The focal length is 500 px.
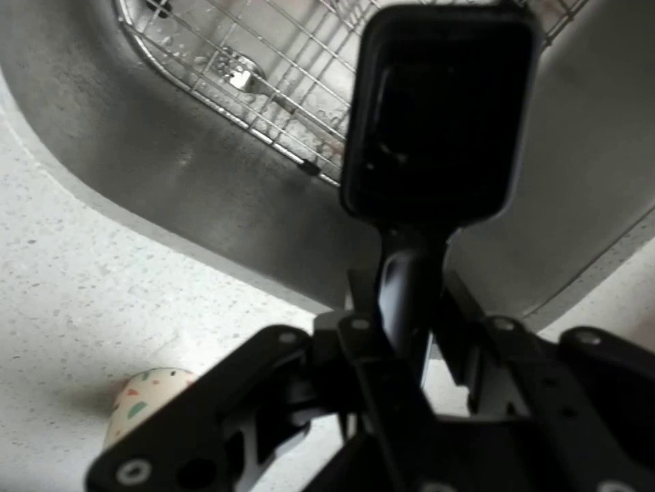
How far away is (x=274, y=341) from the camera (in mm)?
117

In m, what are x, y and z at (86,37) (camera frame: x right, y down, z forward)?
(-0.172, -0.149, 0.352)

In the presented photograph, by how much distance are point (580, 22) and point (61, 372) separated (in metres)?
0.538

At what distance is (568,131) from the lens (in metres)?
0.466

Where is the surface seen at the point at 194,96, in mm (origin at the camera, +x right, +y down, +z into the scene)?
(-118, -132, 440)

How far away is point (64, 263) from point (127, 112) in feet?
0.463

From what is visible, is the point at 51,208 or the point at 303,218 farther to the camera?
the point at 303,218

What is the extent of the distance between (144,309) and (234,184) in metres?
0.140

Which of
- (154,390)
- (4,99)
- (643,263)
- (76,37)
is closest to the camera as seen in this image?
(4,99)

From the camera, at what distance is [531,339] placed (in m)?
0.125

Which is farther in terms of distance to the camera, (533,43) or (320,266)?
(320,266)

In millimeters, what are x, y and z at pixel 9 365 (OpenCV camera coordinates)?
(-183, 69, 281)

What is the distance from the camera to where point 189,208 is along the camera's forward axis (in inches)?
12.31

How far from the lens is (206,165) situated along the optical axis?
0.382 meters

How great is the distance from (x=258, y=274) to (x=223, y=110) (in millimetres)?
206

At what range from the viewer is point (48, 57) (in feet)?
0.884

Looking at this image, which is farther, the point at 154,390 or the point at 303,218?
the point at 303,218

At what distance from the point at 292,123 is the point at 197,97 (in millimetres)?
91

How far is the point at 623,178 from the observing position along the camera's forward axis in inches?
15.49

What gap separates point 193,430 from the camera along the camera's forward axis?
0.089 meters

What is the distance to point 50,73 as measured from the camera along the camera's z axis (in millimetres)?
265

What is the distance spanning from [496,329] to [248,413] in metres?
0.066

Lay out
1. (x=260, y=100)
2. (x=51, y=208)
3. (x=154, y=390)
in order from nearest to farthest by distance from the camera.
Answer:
(x=51, y=208)
(x=154, y=390)
(x=260, y=100)
